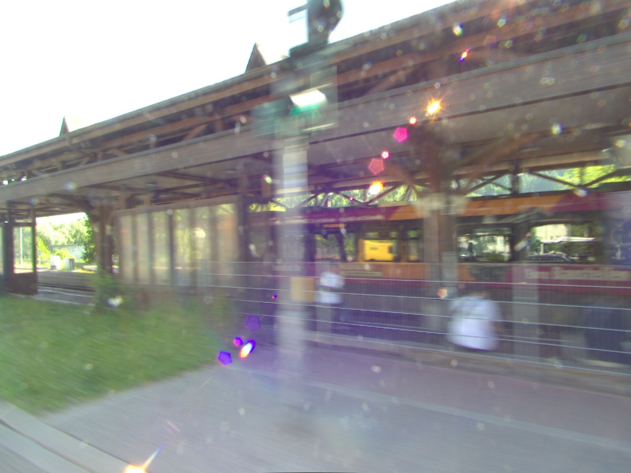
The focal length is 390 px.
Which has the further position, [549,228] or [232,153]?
[549,228]

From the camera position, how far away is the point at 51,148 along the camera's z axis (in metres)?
12.1

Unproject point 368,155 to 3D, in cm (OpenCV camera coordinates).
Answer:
(92, -135, 671)

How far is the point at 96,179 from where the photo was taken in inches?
329

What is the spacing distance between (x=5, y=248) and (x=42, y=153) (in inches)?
123

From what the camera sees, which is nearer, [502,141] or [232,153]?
[502,141]

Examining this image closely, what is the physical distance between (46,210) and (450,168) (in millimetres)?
15009

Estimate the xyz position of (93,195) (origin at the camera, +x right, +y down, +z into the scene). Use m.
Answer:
(-6.43, -1.14, 11.14)

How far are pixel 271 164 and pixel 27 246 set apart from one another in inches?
406

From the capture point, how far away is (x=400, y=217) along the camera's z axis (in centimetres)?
1468

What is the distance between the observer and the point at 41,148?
40.8ft

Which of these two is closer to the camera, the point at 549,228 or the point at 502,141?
the point at 502,141

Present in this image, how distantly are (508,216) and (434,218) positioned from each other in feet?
25.2

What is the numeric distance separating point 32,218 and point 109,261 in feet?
16.1

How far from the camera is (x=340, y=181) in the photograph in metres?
8.92

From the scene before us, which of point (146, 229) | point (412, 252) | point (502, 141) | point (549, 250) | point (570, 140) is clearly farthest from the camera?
point (412, 252)

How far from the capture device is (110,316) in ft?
23.0

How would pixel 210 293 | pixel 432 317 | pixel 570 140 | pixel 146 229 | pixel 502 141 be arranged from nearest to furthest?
1. pixel 502 141
2. pixel 570 140
3. pixel 210 293
4. pixel 146 229
5. pixel 432 317

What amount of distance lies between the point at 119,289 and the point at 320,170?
14.5 feet

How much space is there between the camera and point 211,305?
645 cm

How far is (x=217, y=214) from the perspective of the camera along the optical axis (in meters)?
7.16

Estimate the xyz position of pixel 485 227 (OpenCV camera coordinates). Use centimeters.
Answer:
(570, -28, 1310)

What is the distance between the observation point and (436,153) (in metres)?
5.96
